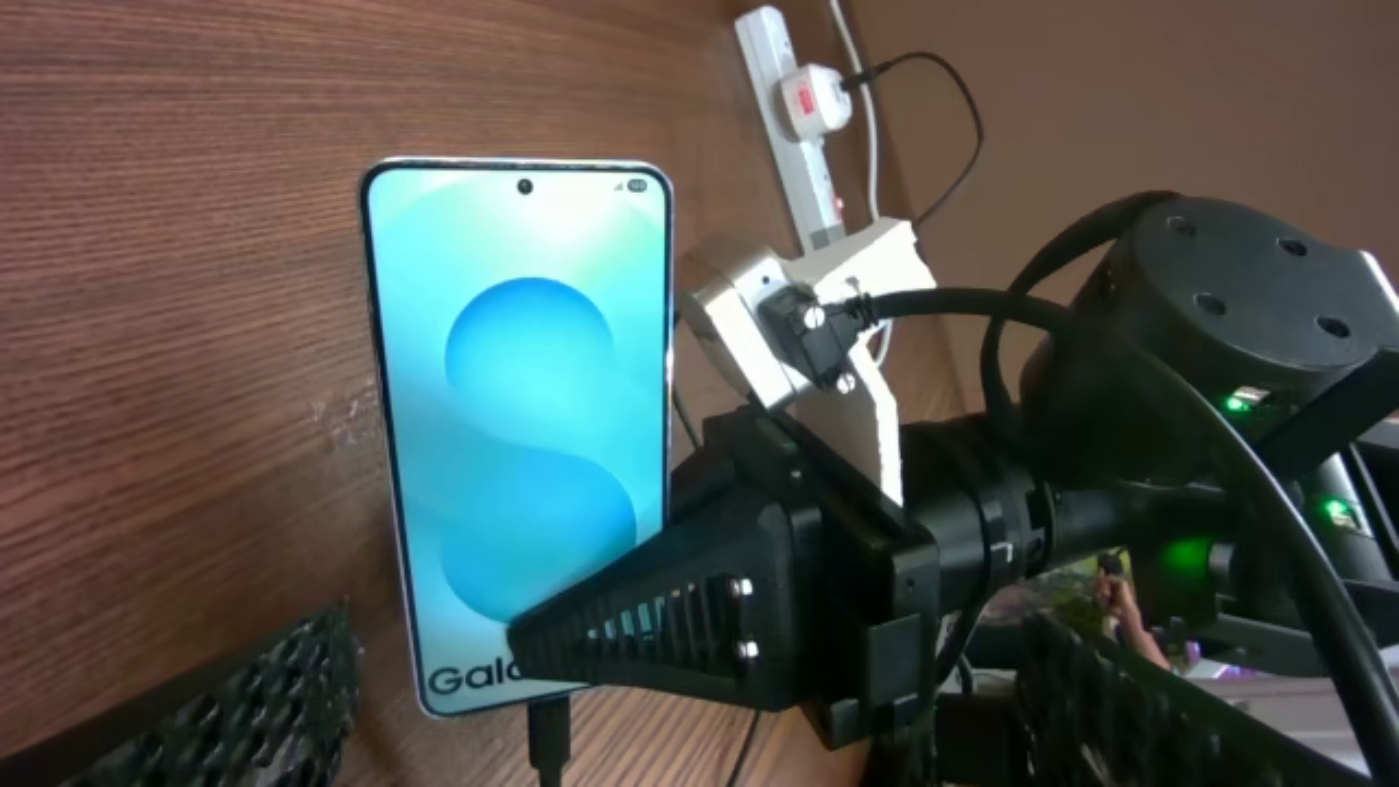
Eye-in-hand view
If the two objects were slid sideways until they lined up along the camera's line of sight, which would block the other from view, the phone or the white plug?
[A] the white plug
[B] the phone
B
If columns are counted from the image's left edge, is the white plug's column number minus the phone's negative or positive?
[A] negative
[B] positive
B
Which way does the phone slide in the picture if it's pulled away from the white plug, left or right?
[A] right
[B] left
B
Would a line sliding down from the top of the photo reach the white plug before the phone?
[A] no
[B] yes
B
